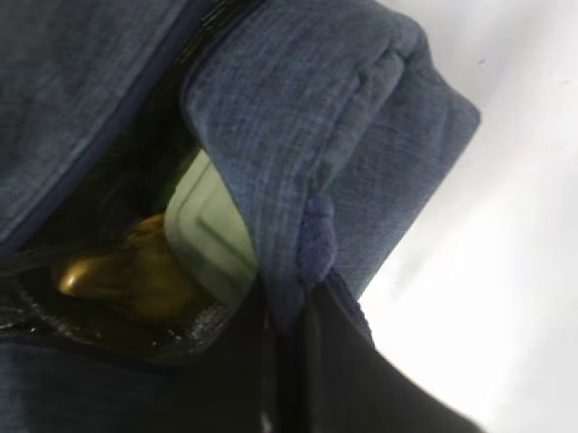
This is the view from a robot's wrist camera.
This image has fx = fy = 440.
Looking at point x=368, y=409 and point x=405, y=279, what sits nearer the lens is point x=368, y=409.
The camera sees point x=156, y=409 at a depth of 6 centimetres.
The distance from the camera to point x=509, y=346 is 28 centimetres.
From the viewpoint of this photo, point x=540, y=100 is 28 centimetres away.
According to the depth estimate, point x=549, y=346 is 28 centimetres from the camera.
